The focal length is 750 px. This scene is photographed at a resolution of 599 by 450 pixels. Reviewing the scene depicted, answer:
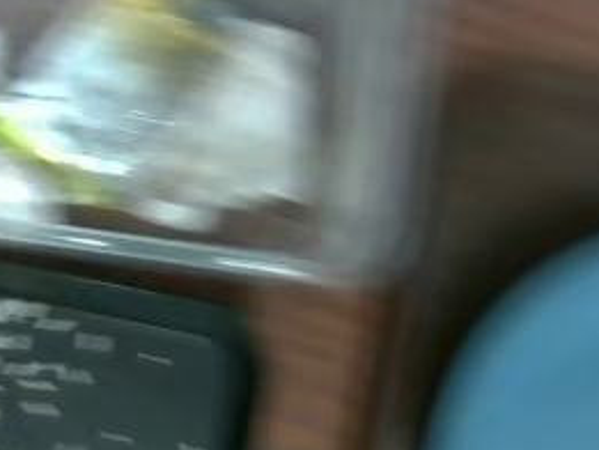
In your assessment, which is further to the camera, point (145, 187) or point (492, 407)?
point (492, 407)

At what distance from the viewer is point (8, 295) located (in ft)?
0.959

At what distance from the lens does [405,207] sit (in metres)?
0.331

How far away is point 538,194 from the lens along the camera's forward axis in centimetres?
34.3

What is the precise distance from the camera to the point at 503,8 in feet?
1.175

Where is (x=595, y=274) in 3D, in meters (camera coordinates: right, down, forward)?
(0.113, 0.020, 0.311)

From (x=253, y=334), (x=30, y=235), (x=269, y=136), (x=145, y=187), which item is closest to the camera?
(x=30, y=235)

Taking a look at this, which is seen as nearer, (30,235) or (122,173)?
(30,235)

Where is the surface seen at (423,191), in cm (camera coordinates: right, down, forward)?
(5.1, -1.4, 33.4)

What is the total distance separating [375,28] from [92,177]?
0.366 feet

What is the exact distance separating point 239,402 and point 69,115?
13.2 centimetres

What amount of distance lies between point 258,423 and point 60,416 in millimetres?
81

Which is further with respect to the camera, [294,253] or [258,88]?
[294,253]

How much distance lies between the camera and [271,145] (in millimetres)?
287

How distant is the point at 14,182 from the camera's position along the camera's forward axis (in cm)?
25.6

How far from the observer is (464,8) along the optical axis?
1.164ft

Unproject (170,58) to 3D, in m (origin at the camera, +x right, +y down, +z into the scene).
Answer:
(-0.047, -0.060, 0.271)

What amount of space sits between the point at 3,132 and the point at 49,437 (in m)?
0.123

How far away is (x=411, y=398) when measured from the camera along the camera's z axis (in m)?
0.315

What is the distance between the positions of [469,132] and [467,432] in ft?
0.422

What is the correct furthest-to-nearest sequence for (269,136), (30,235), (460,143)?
(460,143)
(269,136)
(30,235)

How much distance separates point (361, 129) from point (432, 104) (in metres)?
0.087

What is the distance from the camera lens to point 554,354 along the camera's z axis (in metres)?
0.321
